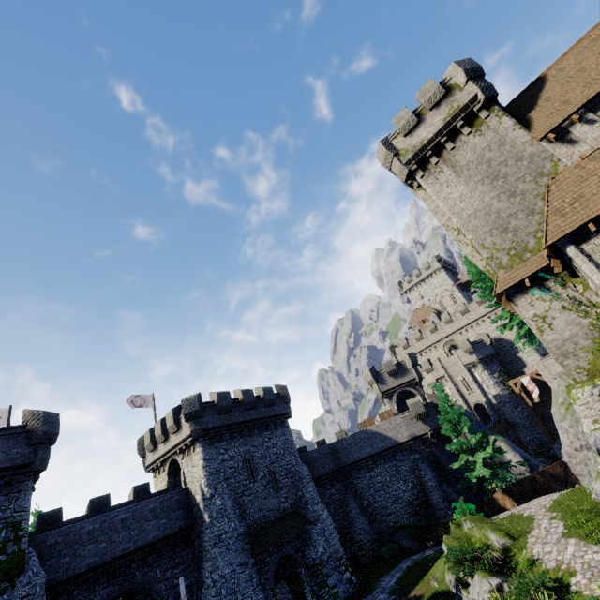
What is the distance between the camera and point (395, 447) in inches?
1257

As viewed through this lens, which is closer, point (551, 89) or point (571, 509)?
point (571, 509)

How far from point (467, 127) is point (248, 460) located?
29.8 meters

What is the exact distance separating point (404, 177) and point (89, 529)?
31.8 meters

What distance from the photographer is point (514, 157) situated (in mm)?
17656

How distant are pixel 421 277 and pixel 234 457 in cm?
5828

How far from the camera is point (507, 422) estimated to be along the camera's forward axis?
40.8m

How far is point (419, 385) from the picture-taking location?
1486 inches

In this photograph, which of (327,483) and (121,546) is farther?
(327,483)

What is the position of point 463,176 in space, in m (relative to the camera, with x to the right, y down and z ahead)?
(10.63, -8.01, 19.50)

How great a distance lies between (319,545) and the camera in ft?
79.9

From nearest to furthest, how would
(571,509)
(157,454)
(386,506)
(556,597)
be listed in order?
(556,597), (571,509), (157,454), (386,506)

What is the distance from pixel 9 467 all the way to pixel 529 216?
31.4m

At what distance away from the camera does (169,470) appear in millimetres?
26766

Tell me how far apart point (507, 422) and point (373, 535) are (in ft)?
81.9

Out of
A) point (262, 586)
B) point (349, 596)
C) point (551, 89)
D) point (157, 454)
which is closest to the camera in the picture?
point (551, 89)

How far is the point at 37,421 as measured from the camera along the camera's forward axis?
1753cm

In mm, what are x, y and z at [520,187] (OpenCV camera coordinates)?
(12683, -6490, 17234)

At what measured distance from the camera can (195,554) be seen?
22.1m

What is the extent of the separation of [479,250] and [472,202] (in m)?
3.16

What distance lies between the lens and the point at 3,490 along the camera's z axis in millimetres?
15641

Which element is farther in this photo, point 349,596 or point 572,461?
point 349,596

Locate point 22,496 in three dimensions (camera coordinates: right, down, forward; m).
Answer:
(-14.83, 10.52, 16.06)
